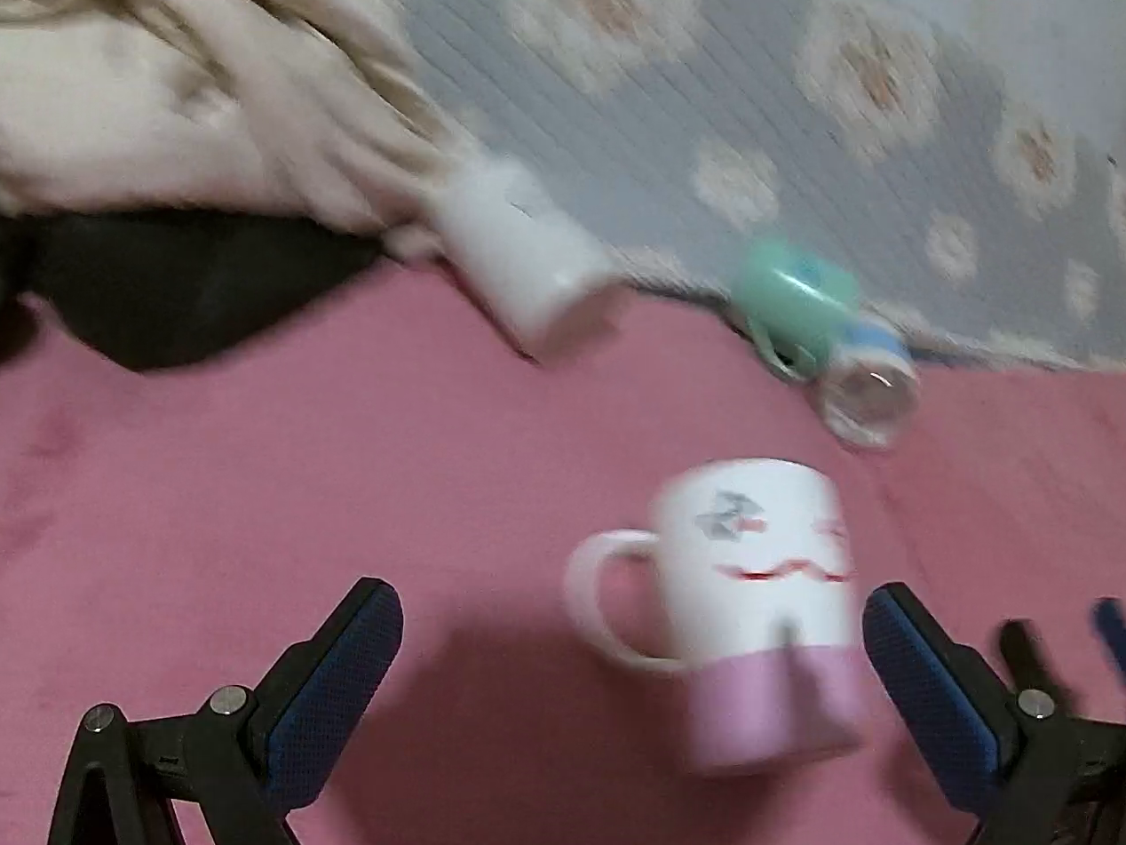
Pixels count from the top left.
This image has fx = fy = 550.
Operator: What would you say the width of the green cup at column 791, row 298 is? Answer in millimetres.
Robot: Close to 90 millimetres.
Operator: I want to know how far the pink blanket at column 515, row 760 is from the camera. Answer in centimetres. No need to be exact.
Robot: The depth is 16 centimetres.
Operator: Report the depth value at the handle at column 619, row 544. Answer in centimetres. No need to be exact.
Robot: Its depth is about 24 centimetres.
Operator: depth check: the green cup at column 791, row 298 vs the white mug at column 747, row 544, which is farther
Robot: the green cup
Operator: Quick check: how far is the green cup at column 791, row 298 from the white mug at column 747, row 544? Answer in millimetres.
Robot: Around 265 millimetres.
